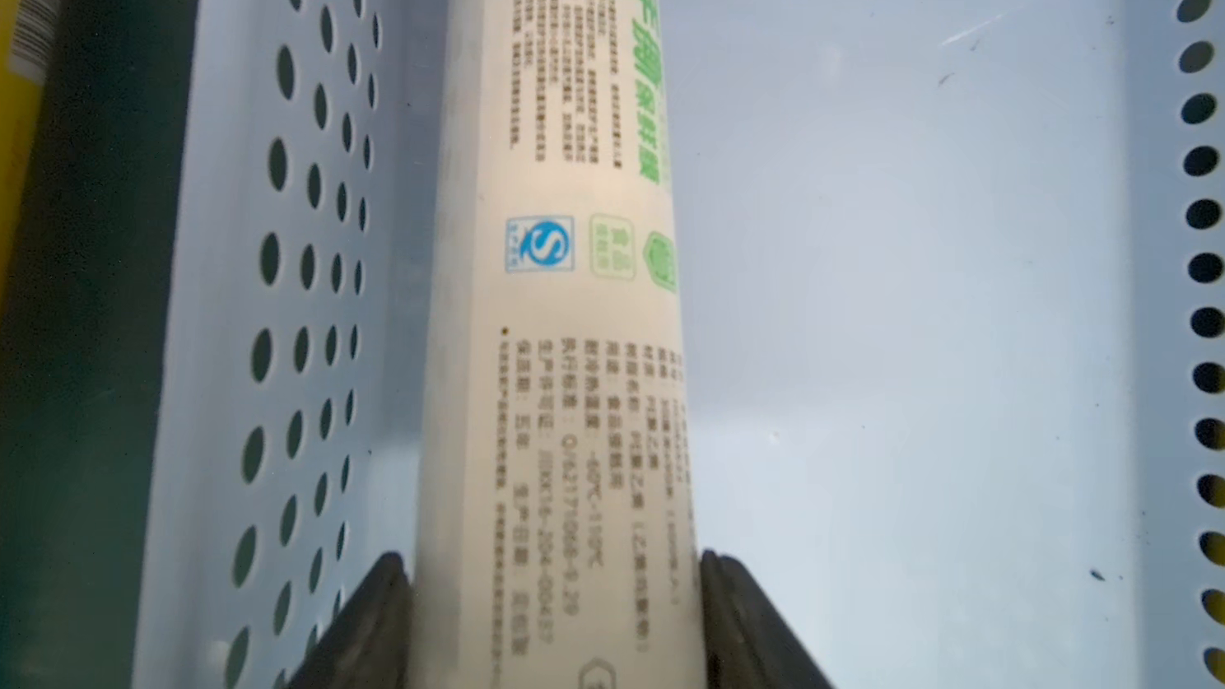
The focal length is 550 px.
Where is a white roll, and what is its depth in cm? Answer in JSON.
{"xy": [561, 654], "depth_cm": 7.2}
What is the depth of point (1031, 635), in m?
0.161
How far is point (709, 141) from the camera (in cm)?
16.1
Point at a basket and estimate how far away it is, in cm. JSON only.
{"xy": [1010, 30], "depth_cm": 17.0}
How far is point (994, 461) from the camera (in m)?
0.163
